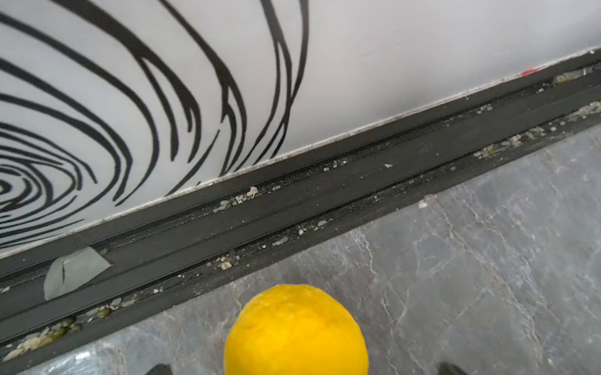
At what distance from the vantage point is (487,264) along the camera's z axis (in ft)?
0.530

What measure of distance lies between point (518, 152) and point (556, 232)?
0.050m

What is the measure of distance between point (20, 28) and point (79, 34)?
1.3cm

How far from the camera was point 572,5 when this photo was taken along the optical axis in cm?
19.7

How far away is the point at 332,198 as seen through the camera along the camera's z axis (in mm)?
183

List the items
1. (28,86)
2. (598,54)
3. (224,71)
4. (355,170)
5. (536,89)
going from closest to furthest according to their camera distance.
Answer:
(28,86) < (224,71) < (355,170) < (536,89) < (598,54)

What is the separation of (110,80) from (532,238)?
221mm

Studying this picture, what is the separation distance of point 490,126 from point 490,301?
4.97 inches

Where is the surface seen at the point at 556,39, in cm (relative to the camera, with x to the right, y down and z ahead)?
(19.2, -10.3, 22.7)

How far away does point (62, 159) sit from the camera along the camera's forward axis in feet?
0.447

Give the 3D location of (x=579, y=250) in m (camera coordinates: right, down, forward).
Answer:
(0.164, 0.035, 0.171)

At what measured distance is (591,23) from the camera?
227mm

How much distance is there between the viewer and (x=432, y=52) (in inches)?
7.16

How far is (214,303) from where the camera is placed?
0.140 m

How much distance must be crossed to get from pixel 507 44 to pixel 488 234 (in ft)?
0.415

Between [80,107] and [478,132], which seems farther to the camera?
[478,132]

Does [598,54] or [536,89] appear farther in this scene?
[598,54]

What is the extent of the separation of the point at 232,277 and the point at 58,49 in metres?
0.105

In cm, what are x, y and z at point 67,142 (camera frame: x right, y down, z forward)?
(-9.7, -1.7, 12.9)

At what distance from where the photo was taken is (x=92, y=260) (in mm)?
181

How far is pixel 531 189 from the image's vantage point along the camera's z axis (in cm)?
18.0

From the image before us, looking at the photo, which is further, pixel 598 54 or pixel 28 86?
pixel 598 54

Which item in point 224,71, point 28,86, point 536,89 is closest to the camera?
point 28,86
